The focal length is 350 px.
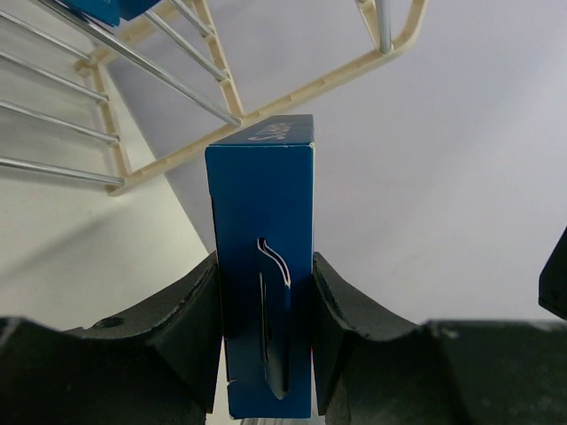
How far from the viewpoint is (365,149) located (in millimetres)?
547

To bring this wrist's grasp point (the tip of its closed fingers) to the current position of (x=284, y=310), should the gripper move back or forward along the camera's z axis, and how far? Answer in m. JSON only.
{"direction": "back", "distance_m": 0.037}

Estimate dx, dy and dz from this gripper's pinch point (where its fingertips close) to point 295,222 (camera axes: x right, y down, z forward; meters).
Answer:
(0.009, -0.015, -0.040)

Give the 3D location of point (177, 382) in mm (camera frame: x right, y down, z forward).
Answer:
(-22, 36, 74)

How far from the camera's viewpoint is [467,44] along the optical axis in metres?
0.480

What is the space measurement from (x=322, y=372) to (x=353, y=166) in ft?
1.626

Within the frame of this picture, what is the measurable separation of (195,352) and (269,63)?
1.681ft

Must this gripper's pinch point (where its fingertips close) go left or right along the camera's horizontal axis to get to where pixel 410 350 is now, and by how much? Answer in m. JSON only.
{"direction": "right", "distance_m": 0.019}

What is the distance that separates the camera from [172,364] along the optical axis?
70mm

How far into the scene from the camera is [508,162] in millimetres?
522

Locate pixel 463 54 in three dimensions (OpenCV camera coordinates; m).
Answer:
(0.256, -0.228, 0.484)

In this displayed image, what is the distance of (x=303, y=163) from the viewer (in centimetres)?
10.3

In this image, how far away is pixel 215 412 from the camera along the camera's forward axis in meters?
0.453

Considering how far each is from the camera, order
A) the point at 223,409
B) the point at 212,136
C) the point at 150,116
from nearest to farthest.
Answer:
the point at 212,136, the point at 223,409, the point at 150,116

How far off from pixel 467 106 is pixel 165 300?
545 mm

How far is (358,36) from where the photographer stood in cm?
49.5

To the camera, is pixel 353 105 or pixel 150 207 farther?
pixel 353 105

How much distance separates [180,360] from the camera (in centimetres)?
7.5

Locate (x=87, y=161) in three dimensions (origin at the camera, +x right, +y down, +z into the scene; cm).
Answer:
(-23.0, -6.5, 40.8)

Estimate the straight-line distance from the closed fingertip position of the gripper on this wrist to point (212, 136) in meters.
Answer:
0.261

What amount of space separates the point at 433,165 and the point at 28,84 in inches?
21.23

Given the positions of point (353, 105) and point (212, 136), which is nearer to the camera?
point (212, 136)

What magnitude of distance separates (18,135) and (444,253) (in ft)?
1.980

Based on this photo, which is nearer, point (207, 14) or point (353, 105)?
point (207, 14)

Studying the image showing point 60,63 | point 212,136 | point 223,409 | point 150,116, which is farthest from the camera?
point 150,116

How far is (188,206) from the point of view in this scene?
592mm

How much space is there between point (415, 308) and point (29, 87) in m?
0.650
